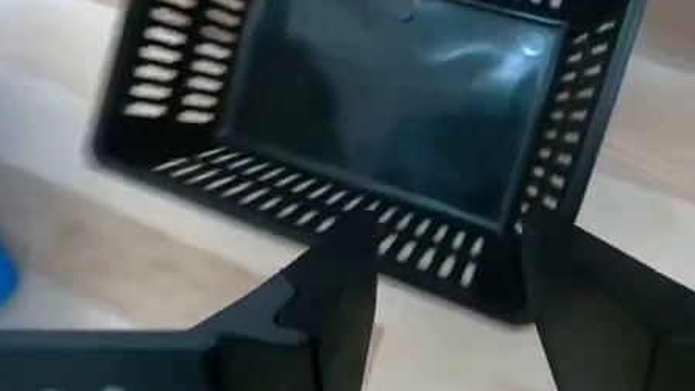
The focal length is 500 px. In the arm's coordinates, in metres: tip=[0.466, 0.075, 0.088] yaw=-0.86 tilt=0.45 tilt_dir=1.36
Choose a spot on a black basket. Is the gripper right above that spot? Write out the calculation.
Black basket: pixel (382, 24)
Going straight down, the gripper lands at: (494, 191)
Offset right in the image ≈ -0.045 m
Offset up in the image ≈ 0.068 m
Image right, in the arm's axes = (cos(yaw), sin(yaw)) = (cos(-0.86), sin(-0.86)) = (0.652, -0.758)
Image up, in the arm's axes = (-sin(yaw), cos(yaw)) = (0.758, 0.652)
Move = offset right × image right + offset up × image up = -0.045 × (0.652, -0.758) + 0.068 × (0.758, 0.652) = (0.022, 0.078) m
Goal = tip + move = (0.466, 0.075) + (0.022, 0.078) = (0.488, 0.153) m
Length of the move = √(0.022² + 0.078²) = 0.081 m
Lined up (within 0.02 m)? 0.081 ≥ 0.02, so no
